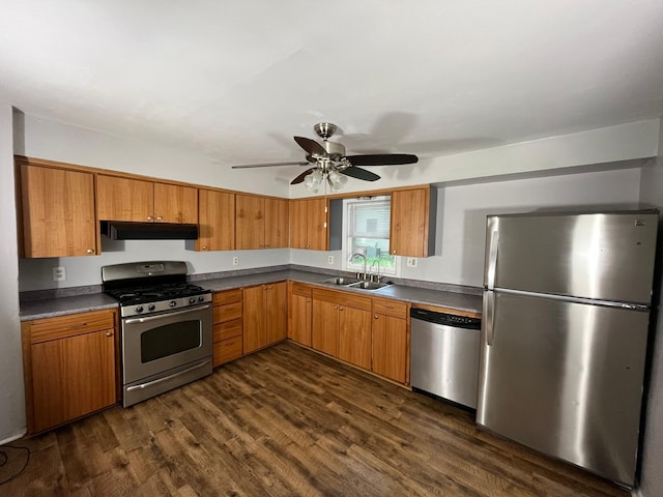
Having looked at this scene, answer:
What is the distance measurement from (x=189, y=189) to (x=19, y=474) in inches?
100

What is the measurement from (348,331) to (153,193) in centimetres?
259

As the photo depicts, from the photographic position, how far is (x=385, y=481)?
1748 mm

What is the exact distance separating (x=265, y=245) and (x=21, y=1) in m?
3.11

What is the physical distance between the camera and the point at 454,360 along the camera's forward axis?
2.46m

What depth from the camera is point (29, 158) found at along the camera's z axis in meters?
2.14

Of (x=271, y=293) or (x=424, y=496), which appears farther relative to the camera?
(x=271, y=293)

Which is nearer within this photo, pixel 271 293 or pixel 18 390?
pixel 18 390

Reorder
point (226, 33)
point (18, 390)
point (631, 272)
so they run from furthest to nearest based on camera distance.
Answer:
point (18, 390) → point (631, 272) → point (226, 33)

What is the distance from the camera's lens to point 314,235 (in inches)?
159

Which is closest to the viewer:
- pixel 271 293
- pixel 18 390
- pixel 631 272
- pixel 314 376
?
pixel 631 272

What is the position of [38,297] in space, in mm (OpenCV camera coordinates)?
(-2565, 431, 2387)

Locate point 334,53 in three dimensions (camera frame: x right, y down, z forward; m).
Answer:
(0.01, -0.91, 1.27)

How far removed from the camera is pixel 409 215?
121 inches

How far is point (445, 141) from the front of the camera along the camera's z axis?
2.39 meters

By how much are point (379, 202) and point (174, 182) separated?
2450 mm

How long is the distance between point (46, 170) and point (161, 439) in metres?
2.32

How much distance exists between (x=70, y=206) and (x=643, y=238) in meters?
4.15

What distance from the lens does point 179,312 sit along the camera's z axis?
2680mm

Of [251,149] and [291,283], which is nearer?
[251,149]

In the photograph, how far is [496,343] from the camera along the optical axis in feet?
6.91

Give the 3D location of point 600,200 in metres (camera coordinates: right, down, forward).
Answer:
(2.29, -0.41, 2.32)

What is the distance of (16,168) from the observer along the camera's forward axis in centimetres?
210
